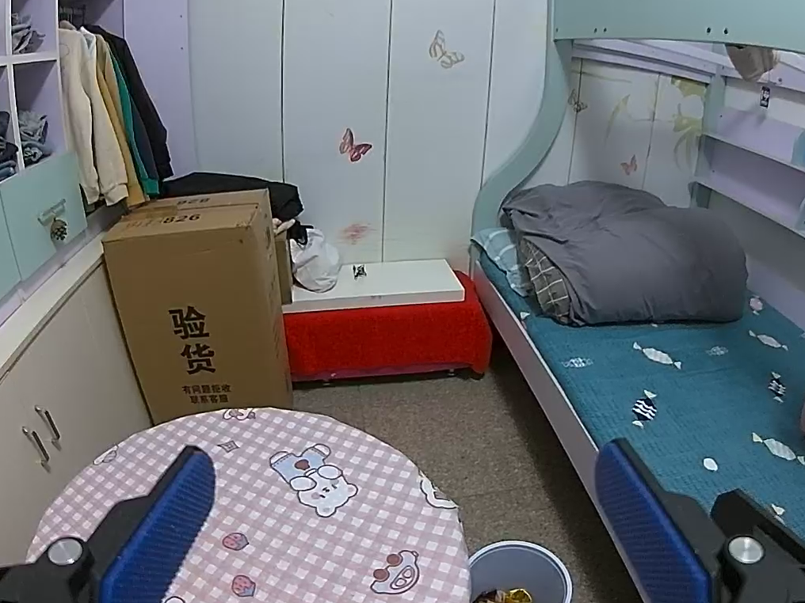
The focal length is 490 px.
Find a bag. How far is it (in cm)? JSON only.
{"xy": [317, 264], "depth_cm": 176.1}
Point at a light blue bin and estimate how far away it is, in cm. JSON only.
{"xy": [506, 564], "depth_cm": 102.0}
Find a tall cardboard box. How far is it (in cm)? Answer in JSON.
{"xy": [193, 278], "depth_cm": 120.7}
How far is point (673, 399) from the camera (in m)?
1.186
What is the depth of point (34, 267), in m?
0.942
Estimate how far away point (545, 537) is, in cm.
128.6
